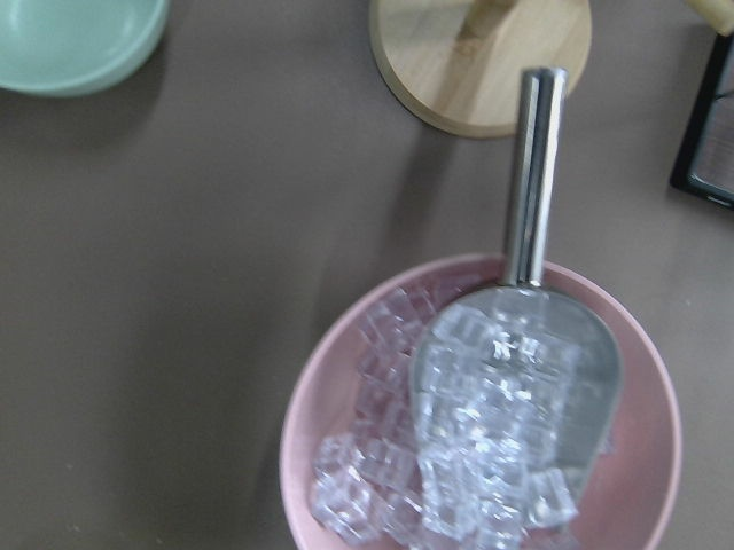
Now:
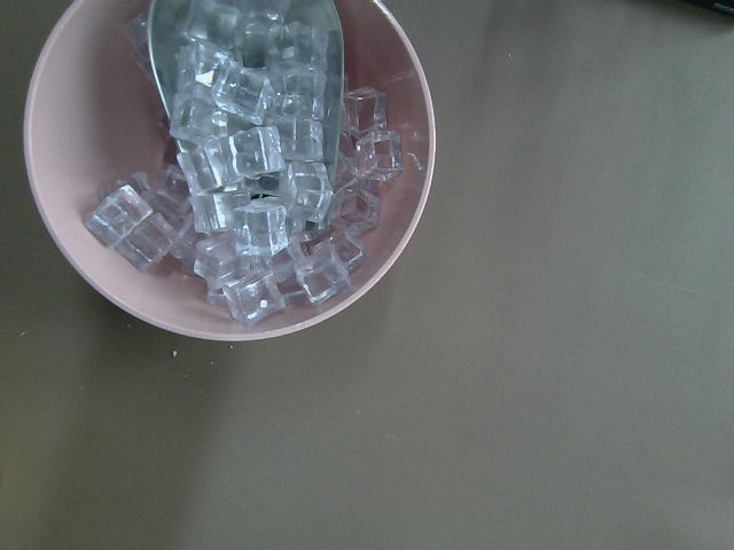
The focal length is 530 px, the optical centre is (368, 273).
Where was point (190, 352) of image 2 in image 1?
out of view
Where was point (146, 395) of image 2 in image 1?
out of view
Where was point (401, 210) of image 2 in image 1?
[623, 506]
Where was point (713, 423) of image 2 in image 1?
out of view
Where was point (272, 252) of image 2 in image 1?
out of view
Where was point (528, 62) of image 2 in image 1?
[704, 309]
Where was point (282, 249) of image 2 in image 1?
out of view
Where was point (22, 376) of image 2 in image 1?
out of view
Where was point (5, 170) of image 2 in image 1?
[188, 397]
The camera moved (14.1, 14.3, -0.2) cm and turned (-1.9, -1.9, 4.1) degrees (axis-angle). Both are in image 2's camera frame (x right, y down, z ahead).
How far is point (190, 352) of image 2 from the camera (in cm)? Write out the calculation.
In image 1: out of view, so can't triangulate
Estimated depth ≈ 35.5 cm
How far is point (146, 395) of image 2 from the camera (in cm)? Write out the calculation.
In image 1: out of view, so can't triangulate
Estimated depth ≈ 35.3 cm
